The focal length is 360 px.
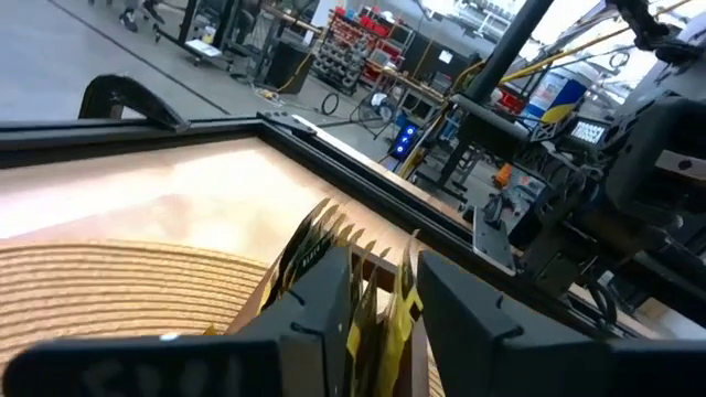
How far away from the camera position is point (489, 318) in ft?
0.214

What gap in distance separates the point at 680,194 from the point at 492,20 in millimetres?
4717

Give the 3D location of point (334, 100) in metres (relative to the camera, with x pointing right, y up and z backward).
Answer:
(-0.273, 1.288, -4.556)

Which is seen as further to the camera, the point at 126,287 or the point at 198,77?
the point at 198,77

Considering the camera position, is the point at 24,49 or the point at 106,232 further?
the point at 24,49

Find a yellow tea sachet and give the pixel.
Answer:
(366, 320)

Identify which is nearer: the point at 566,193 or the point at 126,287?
the point at 126,287

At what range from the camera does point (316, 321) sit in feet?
0.208

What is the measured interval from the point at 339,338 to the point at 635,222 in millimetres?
347

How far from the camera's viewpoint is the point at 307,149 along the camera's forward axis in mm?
412

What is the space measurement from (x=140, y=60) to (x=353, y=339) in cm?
356.4

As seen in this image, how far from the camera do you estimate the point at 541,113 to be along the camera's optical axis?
37.01 inches

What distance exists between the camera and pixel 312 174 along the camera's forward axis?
409mm

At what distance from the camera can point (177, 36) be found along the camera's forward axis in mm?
3555

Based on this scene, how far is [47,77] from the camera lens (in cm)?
203.0

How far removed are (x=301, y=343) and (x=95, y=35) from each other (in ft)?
12.845

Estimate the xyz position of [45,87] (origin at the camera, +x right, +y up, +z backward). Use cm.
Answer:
(-170.1, 62.6, -193.8)

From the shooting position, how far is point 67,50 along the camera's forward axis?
2.465 m
